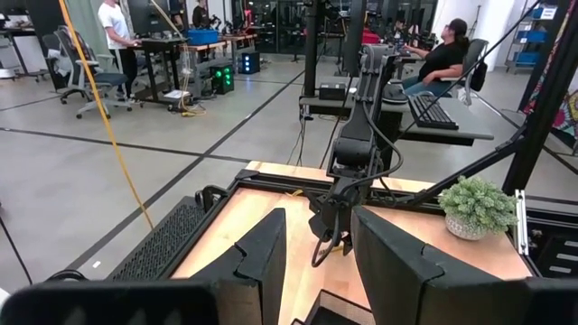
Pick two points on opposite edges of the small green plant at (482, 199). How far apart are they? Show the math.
Physical span ≈ 10.7 cm
Edge pixels: (470, 225), (491, 183)
Apparent span = √((491 - 470)² + (225 - 183)²) = 47 px
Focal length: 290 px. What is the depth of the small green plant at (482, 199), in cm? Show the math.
Distance = focal length · physical span / apparent span = 290 · 10.7 / 47 = 66.0 cm
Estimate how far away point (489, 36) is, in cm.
485.0
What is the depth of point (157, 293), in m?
0.035
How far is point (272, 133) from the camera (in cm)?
348.8
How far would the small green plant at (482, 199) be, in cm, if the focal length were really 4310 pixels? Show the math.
Distance = focal length · physical span / apparent span = 4310 · 10.7 / 47 = 981.2 cm
